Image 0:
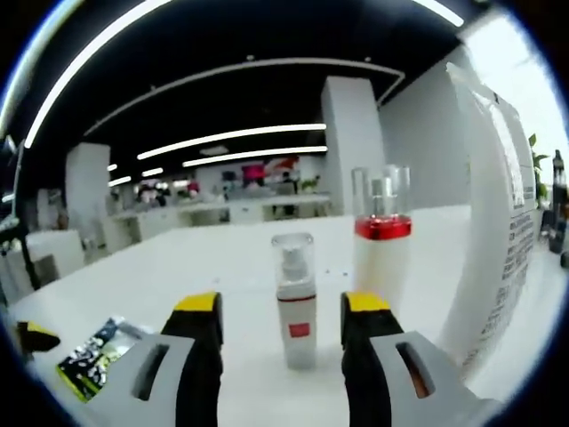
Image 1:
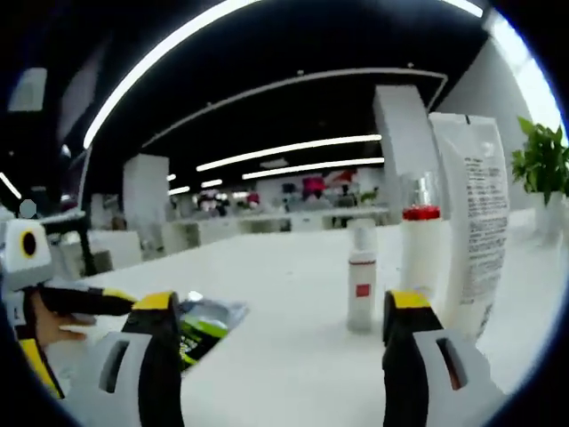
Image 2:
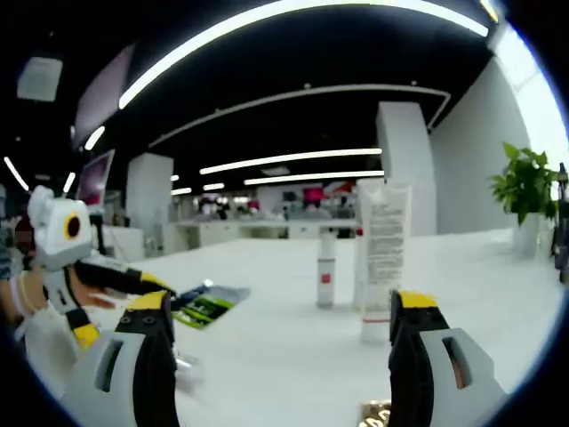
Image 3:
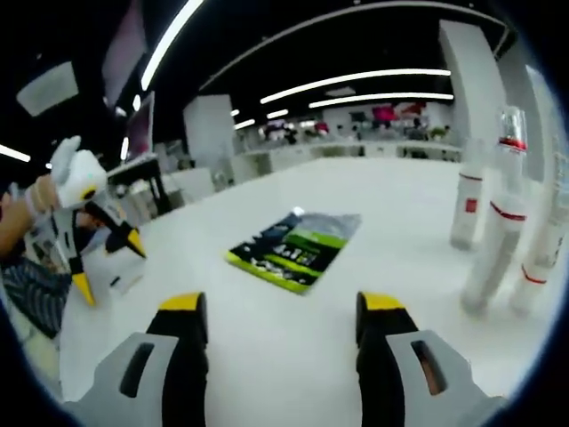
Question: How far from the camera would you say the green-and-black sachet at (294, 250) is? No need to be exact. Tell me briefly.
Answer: That's 21 cm.

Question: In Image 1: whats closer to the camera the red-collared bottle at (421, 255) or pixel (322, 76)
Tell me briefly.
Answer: I'd say the red-collared bottle at (421, 255).

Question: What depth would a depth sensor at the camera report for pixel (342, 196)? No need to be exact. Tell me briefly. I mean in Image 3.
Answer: Roughly 37 cm.

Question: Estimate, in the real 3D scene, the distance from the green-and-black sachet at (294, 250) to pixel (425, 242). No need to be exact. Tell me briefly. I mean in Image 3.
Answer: I get 16 cm.

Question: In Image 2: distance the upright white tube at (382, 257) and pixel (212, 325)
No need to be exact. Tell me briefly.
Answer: Straight line: 24 cm.

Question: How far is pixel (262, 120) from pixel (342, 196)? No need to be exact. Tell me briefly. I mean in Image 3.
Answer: The distance is about 484 cm.

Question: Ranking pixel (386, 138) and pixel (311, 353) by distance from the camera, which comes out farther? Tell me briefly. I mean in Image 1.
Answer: Pixel (386, 138) sits farther back.

